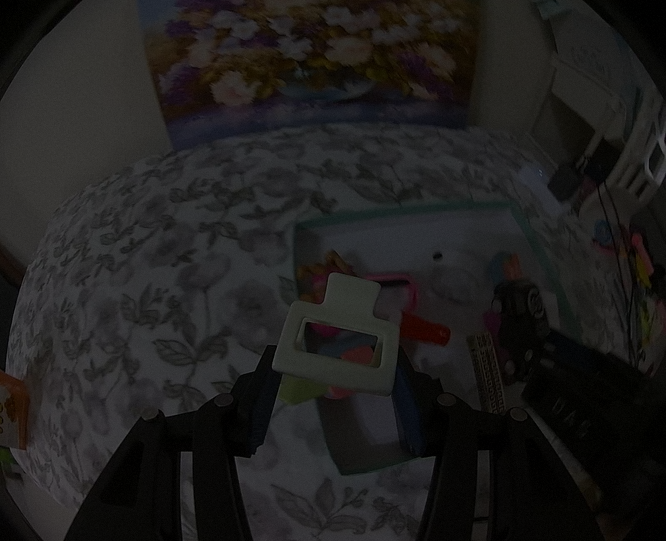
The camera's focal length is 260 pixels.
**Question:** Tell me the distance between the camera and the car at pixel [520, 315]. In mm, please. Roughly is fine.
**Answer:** 128 millimetres

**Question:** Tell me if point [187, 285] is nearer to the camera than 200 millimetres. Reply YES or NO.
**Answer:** NO

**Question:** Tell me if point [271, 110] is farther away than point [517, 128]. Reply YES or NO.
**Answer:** NO

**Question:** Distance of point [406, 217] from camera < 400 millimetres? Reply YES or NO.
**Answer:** YES

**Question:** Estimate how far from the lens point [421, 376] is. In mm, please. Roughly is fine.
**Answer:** 93 millimetres

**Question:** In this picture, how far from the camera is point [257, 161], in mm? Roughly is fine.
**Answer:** 347 millimetres

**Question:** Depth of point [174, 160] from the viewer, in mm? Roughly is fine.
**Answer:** 378 millimetres

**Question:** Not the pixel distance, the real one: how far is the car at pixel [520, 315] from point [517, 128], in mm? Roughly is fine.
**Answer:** 675 millimetres

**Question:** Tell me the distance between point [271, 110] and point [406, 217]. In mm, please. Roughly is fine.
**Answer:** 317 millimetres

